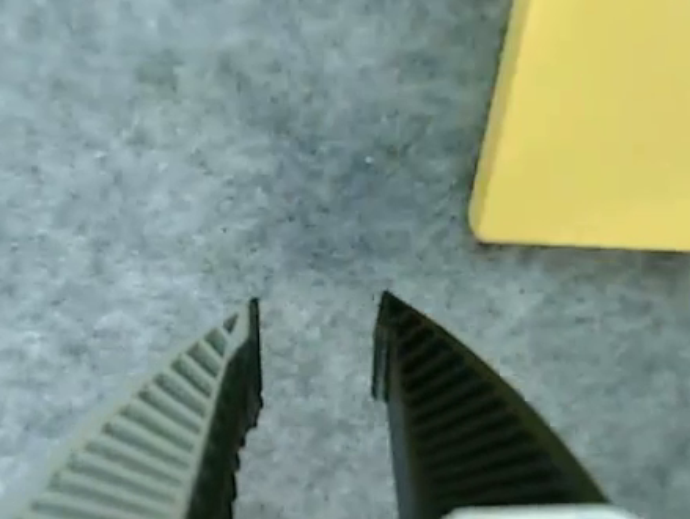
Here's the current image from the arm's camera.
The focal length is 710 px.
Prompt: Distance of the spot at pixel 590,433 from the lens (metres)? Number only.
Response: 0.165

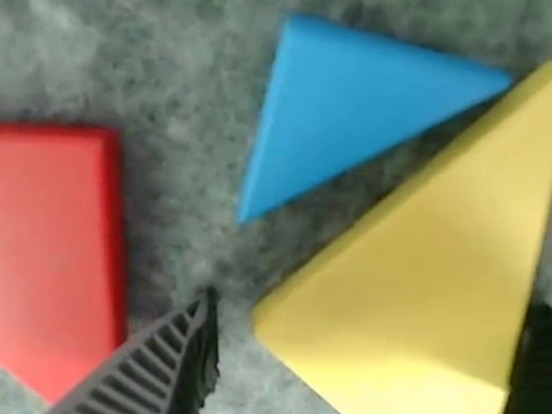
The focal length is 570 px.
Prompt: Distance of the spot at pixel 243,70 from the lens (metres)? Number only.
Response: 0.091

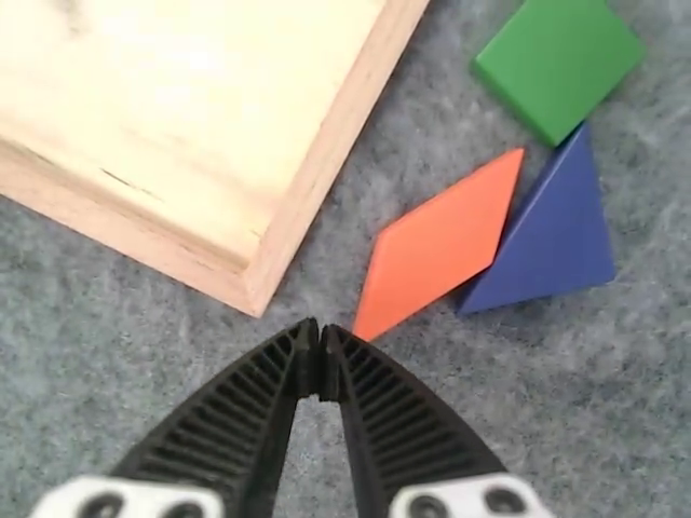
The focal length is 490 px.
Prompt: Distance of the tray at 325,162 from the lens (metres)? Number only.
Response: 0.136

